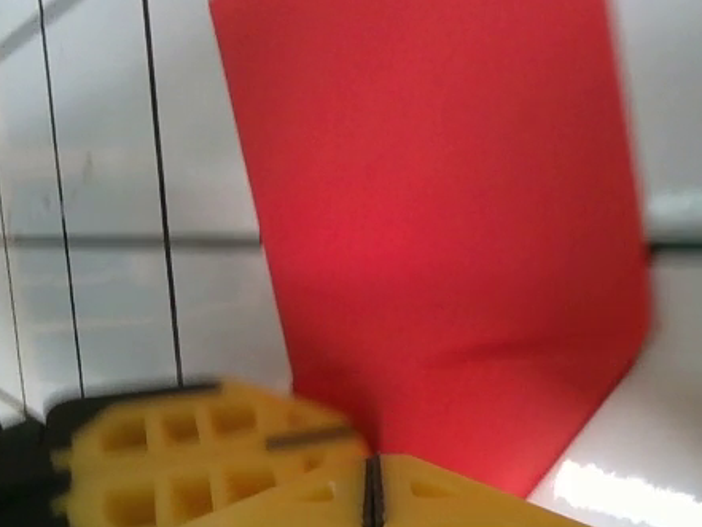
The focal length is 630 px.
Operator: depth from camera for the upright paper located at x=441, y=171
Reply in plain English.
Robot: About 12.5 centimeters.
Operator: Which is the far one, the spot at pixel x=144, y=464 or the spot at pixel x=89, y=54? Reply in plain English.
Robot: It's the spot at pixel x=89, y=54.
Operator: Find the depth of the spot at pixel x=540, y=288. Reply in plain English.
Robot: It's 11.3 centimeters away.
Operator: how far away is the spot at pixel x=61, y=460 from the camera in this shot
Reply in plain English.
Robot: Its depth is about 13.2 centimeters.
Operator: What's the distance to the spot at pixel x=435, y=78 from the camera position? Reply in plain English.
Robot: Close to 12.3 centimeters.
Operator: How far away from the viewer does the spot at pixel x=669, y=414 sit? Reply in plain English.
Robot: Approximately 9.9 centimeters.
